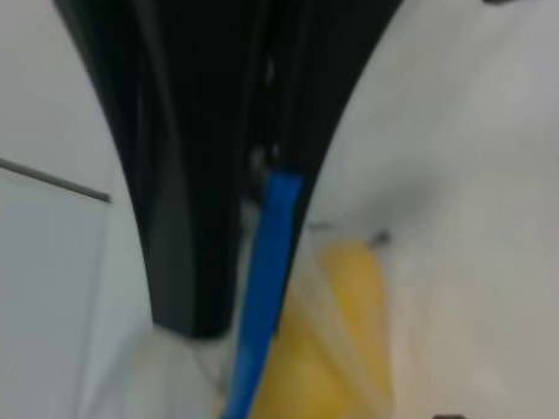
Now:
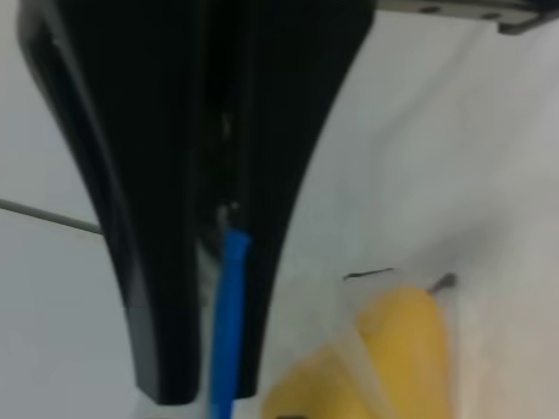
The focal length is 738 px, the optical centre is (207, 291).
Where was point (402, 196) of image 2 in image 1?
[338, 153]
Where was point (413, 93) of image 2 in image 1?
hidden
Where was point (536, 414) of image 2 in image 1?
[461, 363]
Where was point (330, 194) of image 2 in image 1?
hidden
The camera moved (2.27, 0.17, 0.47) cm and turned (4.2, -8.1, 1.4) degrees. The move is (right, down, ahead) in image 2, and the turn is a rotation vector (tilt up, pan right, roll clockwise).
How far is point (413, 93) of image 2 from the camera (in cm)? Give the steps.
Same point in image 1: hidden, so can't triangulate
Estimated depth ≈ 36.8 cm
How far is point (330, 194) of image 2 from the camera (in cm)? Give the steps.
Same point in image 1: hidden, so can't triangulate
Estimated depth ≈ 41.4 cm
